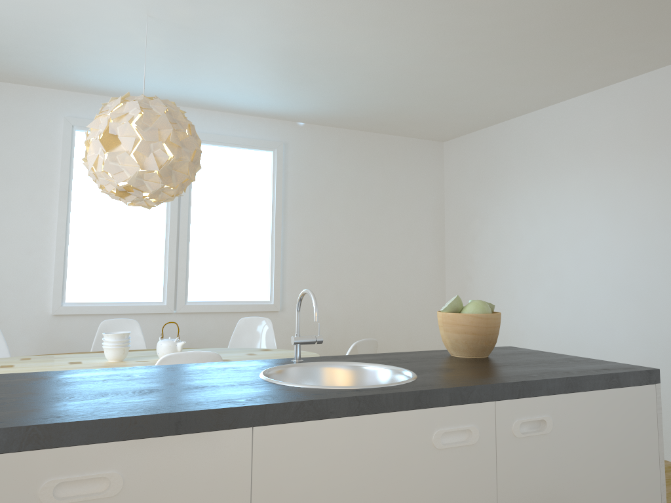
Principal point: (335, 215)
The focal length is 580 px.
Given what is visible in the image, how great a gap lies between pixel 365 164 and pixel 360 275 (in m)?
1.13

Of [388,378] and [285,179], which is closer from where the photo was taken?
[388,378]

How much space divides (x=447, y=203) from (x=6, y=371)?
450 centimetres

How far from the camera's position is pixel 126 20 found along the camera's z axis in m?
3.43

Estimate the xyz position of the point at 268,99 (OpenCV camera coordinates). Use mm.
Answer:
(-570, -977, 4923)

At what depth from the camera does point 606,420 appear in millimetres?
1533

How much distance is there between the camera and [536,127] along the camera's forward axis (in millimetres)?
5143

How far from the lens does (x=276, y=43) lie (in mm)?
3741

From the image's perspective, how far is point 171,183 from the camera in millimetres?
3155

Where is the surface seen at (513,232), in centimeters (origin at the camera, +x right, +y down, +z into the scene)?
(164, 16, 533)

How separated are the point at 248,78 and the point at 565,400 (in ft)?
11.5

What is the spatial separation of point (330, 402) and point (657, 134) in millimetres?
3822

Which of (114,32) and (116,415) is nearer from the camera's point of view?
(116,415)

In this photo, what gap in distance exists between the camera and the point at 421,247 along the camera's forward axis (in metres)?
6.11

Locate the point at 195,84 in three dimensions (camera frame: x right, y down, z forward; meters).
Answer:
(-1.10, -1.02, 4.56)

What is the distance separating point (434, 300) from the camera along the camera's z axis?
612 cm

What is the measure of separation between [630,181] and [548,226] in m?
0.84

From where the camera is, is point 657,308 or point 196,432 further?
point 657,308

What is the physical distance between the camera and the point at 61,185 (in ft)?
15.1

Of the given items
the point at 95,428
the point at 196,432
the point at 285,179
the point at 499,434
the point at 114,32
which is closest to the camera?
the point at 95,428

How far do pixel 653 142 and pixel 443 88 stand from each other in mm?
1556

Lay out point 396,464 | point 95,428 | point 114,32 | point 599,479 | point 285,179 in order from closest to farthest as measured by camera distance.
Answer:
point 95,428, point 396,464, point 599,479, point 114,32, point 285,179

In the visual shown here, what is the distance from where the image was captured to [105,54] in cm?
394
